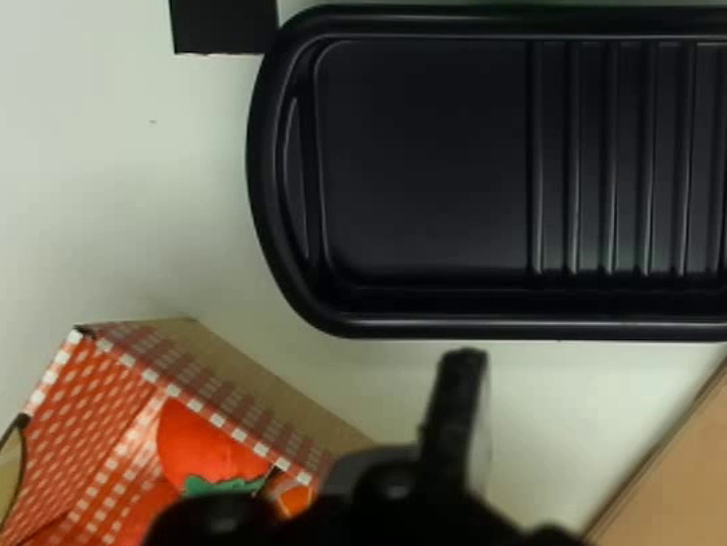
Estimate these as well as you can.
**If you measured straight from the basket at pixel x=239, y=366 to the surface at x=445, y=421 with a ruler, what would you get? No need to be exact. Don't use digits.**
thirty-seven centimetres

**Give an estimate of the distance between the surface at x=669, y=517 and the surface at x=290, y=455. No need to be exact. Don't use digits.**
twenty centimetres

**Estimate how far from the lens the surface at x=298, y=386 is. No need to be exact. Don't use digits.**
fifty-two centimetres

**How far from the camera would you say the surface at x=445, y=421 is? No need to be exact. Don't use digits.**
thirteen centimetres

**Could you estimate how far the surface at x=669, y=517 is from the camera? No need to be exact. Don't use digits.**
forty-nine centimetres

